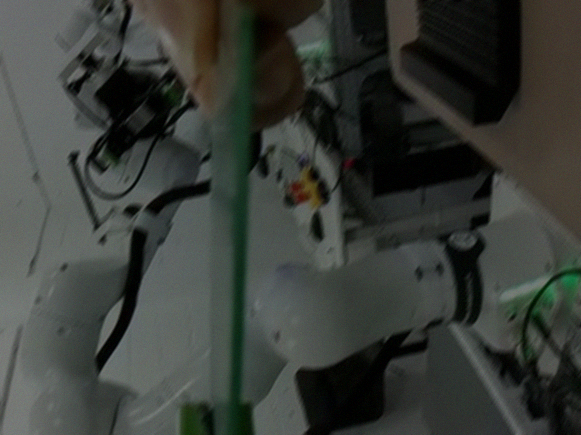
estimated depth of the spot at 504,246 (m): 0.80
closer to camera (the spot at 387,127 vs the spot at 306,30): spot at 306,30
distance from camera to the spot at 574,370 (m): 0.76
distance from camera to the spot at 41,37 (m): 4.03
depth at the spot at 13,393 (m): 3.10
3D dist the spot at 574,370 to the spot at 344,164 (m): 1.23
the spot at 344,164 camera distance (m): 1.92
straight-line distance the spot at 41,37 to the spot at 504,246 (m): 4.00
